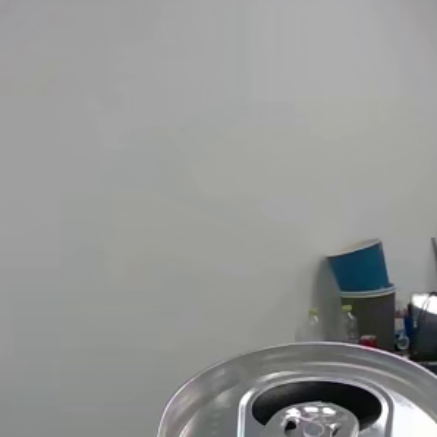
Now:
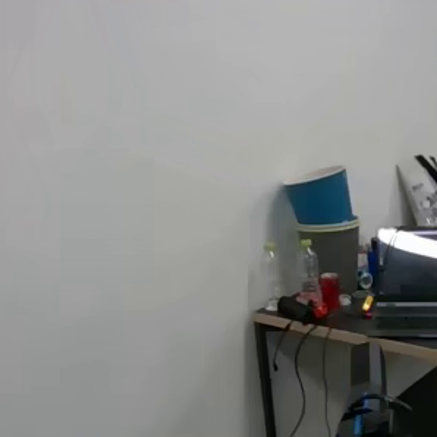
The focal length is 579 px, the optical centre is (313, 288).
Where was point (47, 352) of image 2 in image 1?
[122, 401]
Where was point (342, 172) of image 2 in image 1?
[378, 244]
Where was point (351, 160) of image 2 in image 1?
[388, 233]
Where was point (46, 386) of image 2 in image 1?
[119, 431]
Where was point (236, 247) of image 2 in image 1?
[284, 311]
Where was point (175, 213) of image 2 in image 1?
[231, 282]
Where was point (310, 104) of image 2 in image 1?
[349, 186]
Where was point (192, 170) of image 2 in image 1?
[246, 245]
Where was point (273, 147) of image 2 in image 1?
[317, 224]
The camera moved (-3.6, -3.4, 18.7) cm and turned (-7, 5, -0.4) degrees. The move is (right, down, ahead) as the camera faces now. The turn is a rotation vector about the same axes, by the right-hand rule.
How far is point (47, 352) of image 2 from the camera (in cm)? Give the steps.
In image 1: (122, 401)
Lens distortion: small
With the camera's turn undone = (122, 401) rotated by (7, -5, 0.4) degrees = (67, 330)
Shift in y = 330 - 352 = -22 px
Pixels from centre = 330 - 288 = 42 px
Depth = (focal length · move down - pixels from centre · move ahead) / shift = (579 · (-3.4) - 42 · 18.7) / (-22) = (-1968.6 - 785.4) / (-22) = -2754 / (-22) = 125.2 cm
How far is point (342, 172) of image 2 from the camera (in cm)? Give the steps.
In image 1: (378, 244)
Lens distortion: small
With the camera's turn undone = (378, 244) rotated by (7, -5, 0.4) degrees = (328, 173)
Shift in x = 328 - 342 = -14 px
Pixels from centre = 328 - 313 = 15 px
Depth = (focal length · move right - pixels from centre · move ahead) / shift = (579 · (-3.6) - 15 · 18.7) / (-14) = (-2084.4 - 280.5) / (-14) = -2364.9 / (-14) = 168.9 cm
